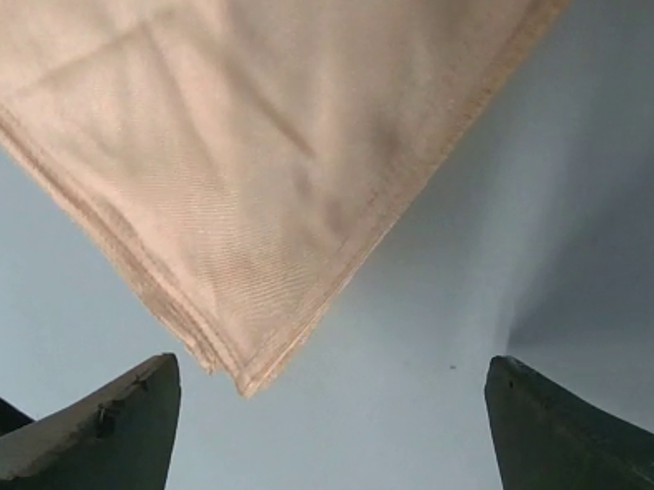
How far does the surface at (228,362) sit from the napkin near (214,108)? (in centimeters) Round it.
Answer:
8 centimeters
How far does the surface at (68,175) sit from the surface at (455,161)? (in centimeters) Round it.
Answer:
14 centimeters
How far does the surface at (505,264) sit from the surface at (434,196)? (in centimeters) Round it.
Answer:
2 centimeters
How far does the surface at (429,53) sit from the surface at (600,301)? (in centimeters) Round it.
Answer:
6 centimeters
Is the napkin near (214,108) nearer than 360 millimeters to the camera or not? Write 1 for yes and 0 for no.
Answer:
1
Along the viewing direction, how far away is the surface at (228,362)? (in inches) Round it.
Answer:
8 inches
